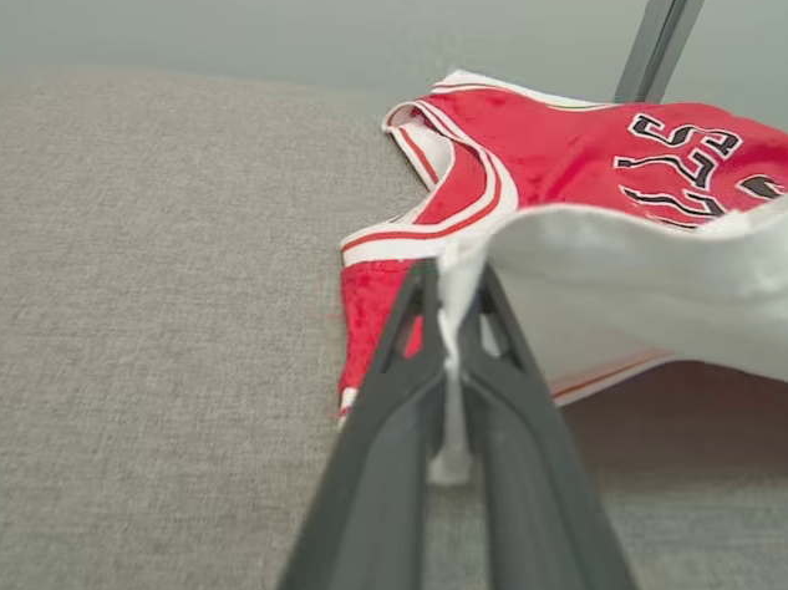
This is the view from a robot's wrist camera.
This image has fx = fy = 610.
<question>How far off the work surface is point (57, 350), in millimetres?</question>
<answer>0</answer>
